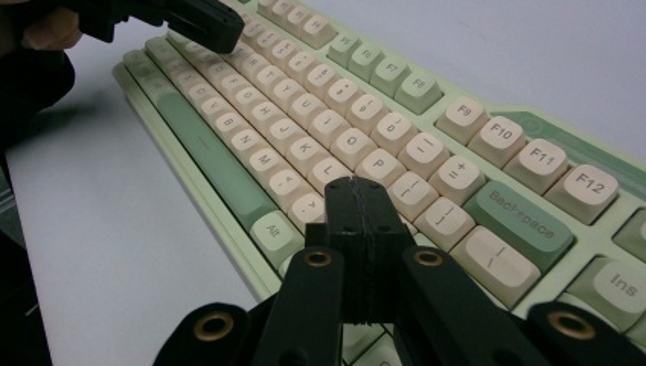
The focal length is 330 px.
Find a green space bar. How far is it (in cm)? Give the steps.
Position in the image: (246, 197)
Endpoints: (199, 168), (226, 147)
Size in the image = √((226 - 199)² + (168 - 147)²) = 34 px
Physical size ≈ 1.7 cm
Depth = focal length · physical size / size in the image = 330 · 1.7 / 34 = 16.5 cm
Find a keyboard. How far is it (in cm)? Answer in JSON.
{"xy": [302, 110], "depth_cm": 18.0}
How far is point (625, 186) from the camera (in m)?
0.129
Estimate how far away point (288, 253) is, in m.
0.138
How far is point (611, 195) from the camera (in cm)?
12.1
